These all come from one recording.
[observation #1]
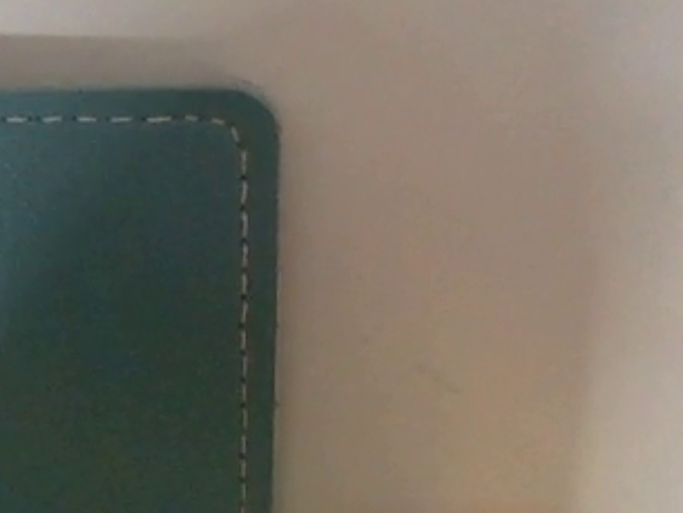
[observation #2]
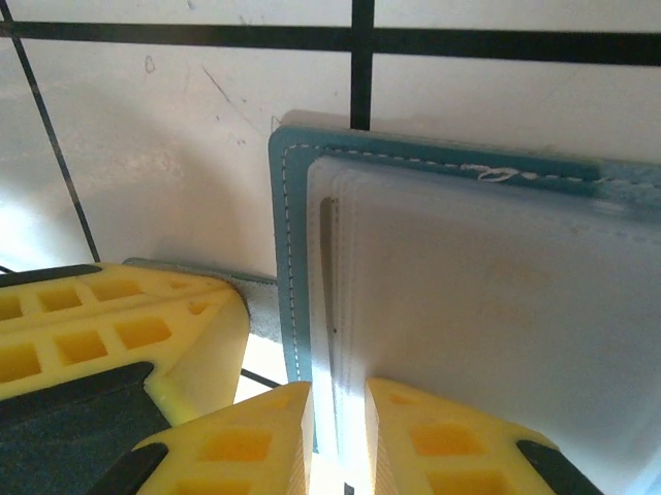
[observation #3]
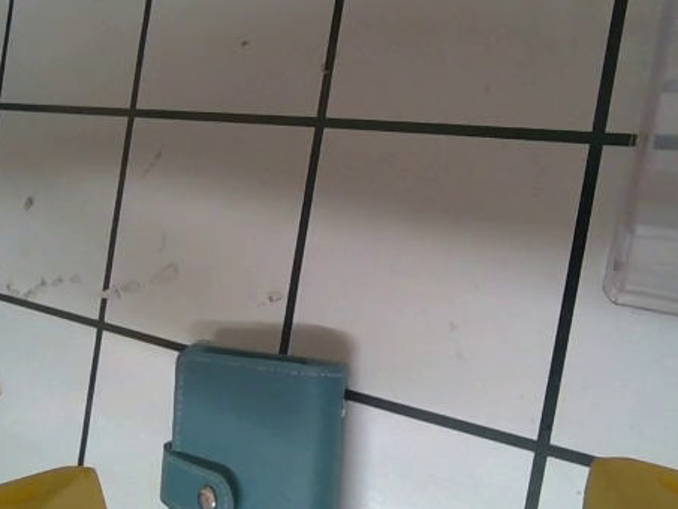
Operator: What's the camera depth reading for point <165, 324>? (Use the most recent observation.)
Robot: 257 millimetres.
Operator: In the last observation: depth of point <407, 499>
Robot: 206 millimetres.
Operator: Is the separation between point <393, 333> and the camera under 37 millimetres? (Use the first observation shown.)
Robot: No.
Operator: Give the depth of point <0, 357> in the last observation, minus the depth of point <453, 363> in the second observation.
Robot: 225 millimetres.
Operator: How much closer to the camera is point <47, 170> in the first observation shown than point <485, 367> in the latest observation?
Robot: 118 millimetres.
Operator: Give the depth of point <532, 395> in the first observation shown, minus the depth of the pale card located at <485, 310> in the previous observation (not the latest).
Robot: 24 millimetres.
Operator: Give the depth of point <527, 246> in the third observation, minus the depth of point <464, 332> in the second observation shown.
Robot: 119 millimetres.
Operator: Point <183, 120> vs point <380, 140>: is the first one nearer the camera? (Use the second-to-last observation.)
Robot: No.
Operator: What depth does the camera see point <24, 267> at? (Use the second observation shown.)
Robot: 178 millimetres.
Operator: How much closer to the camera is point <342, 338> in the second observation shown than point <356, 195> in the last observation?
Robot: 131 millimetres.
